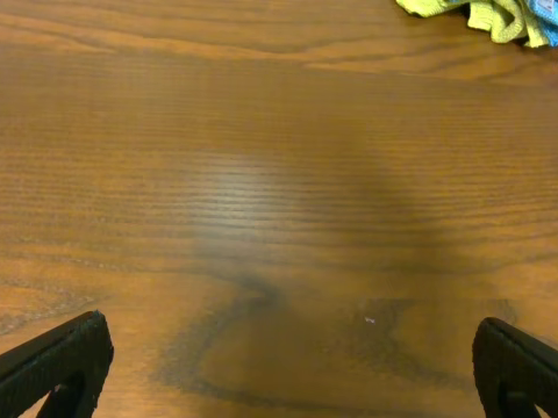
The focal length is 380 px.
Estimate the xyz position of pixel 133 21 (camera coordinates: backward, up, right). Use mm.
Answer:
(-290, 144, -112)

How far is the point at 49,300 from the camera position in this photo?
18.2 centimetres

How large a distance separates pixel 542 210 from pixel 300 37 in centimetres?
21.6

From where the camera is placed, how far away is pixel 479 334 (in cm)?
9.0

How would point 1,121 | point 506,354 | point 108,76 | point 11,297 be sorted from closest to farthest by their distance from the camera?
point 506,354 → point 11,297 → point 1,121 → point 108,76

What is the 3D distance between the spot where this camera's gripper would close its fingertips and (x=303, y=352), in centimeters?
9.3

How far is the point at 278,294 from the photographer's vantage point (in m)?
0.193

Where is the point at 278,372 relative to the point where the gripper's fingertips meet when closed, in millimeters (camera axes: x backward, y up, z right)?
(-80, -41, -2)

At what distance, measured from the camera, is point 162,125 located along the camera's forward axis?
24.1 centimetres

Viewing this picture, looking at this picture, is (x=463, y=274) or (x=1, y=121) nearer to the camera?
(x=463, y=274)

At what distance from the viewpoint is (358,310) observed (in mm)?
193

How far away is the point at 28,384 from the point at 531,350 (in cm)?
9.6

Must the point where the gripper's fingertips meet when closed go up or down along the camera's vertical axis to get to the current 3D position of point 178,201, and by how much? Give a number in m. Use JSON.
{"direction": "up", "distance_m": 0.039}

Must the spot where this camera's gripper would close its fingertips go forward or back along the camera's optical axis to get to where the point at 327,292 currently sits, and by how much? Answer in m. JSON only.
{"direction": "forward", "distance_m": 0.102}

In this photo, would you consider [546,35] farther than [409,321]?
Yes

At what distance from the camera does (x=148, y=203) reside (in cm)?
21.3

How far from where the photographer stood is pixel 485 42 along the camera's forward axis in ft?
1.061

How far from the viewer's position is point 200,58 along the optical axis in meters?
0.276

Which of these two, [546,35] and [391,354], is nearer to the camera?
[391,354]

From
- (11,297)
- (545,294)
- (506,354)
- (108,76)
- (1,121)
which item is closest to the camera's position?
(506,354)

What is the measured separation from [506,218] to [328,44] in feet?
0.607

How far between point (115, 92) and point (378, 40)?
0.209m

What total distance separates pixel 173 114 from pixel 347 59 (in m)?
0.141

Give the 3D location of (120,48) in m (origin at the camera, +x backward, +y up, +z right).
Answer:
(-0.273, 0.116, -0.115)

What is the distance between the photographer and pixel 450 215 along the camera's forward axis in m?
0.228

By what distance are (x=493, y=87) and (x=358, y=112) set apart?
0.399 ft

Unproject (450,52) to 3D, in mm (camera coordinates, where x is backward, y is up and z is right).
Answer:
(-310, 131, 144)
